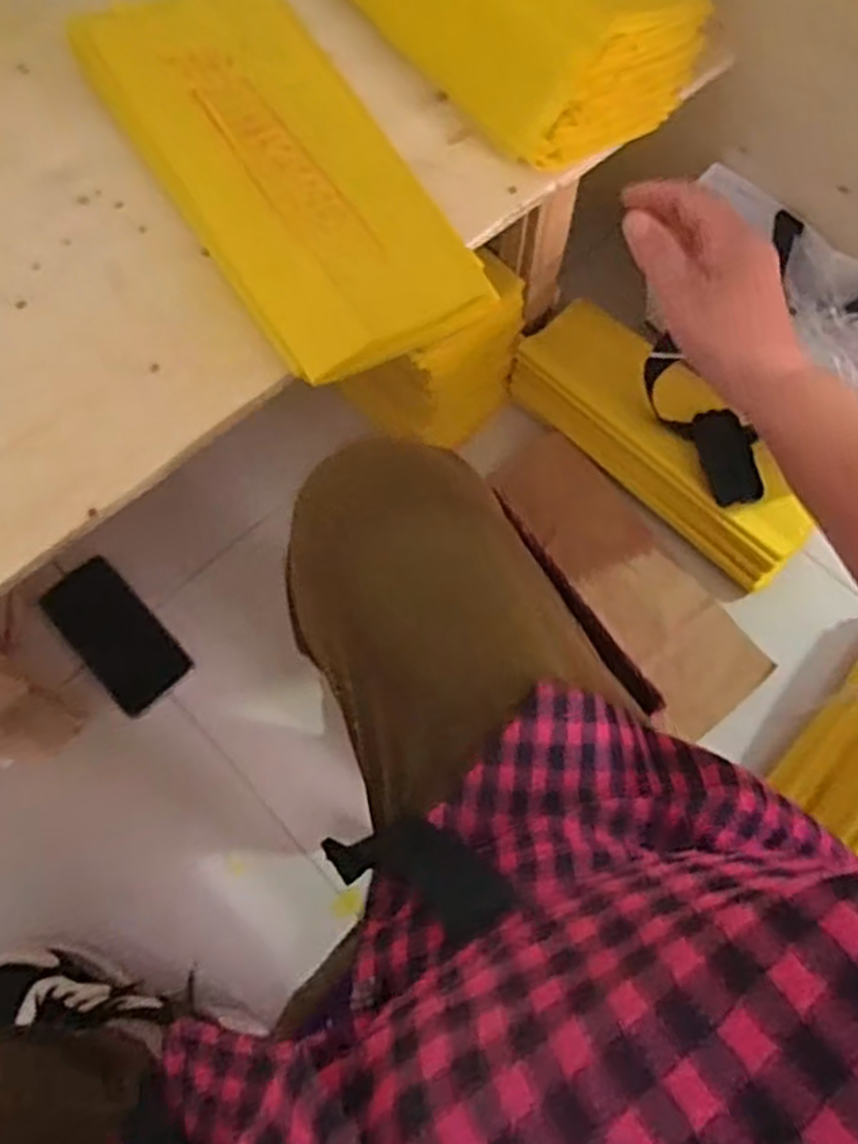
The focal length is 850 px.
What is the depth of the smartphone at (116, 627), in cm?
87.0
